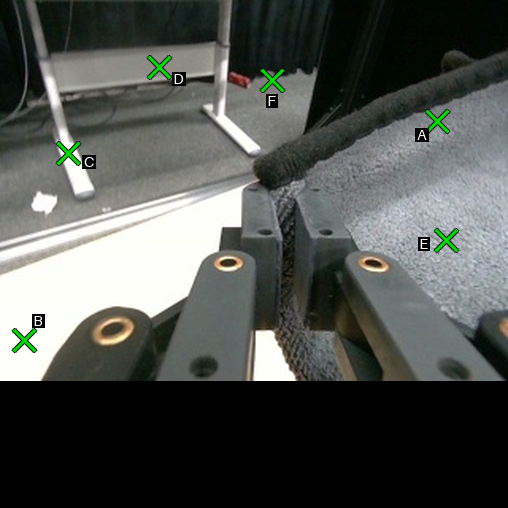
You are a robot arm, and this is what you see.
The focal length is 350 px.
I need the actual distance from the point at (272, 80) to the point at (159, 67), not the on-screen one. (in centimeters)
98.3 cm
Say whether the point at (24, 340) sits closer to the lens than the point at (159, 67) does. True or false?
true
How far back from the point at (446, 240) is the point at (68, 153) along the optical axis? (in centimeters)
122.8 cm farther.
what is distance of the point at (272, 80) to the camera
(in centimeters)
Depth: 229.4 cm.
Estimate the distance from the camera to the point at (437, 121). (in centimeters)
14.6 cm, roughly.
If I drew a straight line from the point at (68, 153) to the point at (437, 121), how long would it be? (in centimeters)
About 146.2 cm apart.
